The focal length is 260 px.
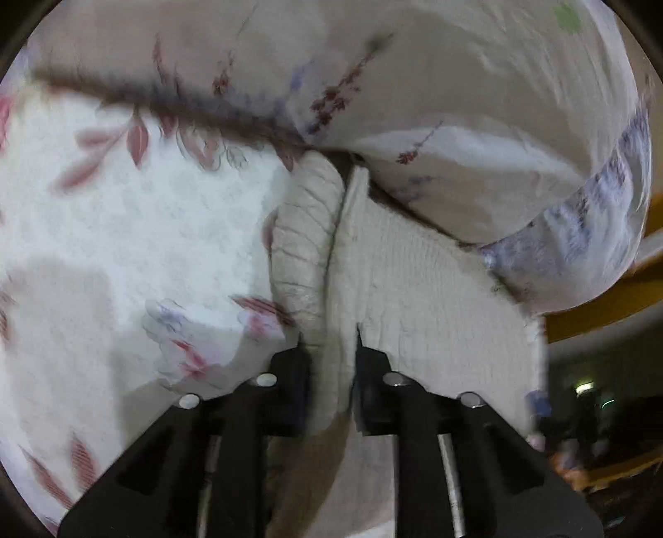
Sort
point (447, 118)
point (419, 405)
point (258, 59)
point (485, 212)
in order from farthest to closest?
point (485, 212)
point (447, 118)
point (258, 59)
point (419, 405)

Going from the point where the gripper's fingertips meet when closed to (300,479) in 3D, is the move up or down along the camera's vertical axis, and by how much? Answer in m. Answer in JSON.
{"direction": "down", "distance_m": 0.046}

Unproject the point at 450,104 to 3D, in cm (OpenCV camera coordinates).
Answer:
(6.4, -9.0, 10.4)

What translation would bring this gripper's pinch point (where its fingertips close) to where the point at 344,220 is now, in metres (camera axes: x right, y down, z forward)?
(0.007, -0.062, 0.004)

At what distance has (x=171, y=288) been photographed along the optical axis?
85 mm

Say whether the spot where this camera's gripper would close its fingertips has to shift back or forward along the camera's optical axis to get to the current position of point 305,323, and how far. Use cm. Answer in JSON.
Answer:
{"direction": "back", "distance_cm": 2.5}

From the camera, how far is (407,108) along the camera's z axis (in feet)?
0.37

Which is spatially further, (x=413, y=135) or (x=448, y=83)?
(x=413, y=135)

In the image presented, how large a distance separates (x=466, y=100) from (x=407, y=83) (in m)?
0.04

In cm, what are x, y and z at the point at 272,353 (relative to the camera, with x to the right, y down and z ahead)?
(-2.5, 3.5, 10.2)

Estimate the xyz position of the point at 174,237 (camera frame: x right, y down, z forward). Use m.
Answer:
(-0.066, -0.014, 0.091)

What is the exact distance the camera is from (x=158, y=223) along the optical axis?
88 mm

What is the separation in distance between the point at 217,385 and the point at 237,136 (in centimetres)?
13.0

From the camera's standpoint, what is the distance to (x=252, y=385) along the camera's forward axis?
2.75 inches

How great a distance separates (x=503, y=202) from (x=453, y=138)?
0.257 feet

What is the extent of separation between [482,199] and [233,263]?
0.17 metres

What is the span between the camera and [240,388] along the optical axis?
67mm

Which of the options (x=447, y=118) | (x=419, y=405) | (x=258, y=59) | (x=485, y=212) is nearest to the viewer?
(x=419, y=405)

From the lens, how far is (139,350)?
0.07 meters

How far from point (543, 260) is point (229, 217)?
0.36 m

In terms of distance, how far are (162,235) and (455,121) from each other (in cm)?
15.8

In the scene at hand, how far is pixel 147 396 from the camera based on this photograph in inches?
2.59

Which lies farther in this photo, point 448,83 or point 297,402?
point 448,83

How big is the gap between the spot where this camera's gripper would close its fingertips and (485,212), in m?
0.15

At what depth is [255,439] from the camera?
5.0 cm

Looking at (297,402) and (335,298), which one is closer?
(297,402)

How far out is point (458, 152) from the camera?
0.13 metres
